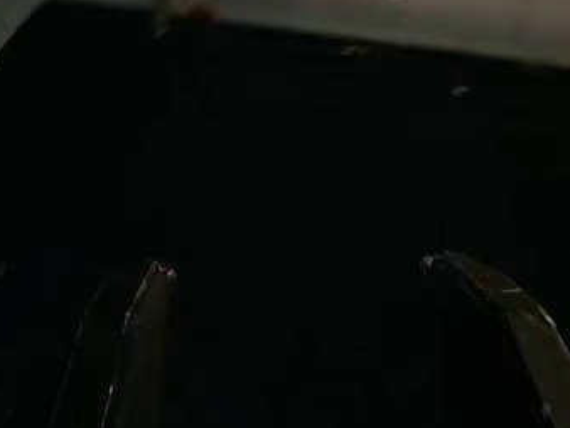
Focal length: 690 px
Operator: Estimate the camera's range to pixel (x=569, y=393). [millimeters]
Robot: Approximately 74 mm.
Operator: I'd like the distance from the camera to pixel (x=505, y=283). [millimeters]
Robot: Approximately 96 mm.
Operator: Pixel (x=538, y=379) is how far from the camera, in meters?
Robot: Approximately 0.076 m.
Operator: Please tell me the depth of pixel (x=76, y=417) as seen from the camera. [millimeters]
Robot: Approximately 74 mm.
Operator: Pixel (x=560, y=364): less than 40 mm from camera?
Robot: No.
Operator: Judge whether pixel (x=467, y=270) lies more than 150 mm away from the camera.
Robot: No.
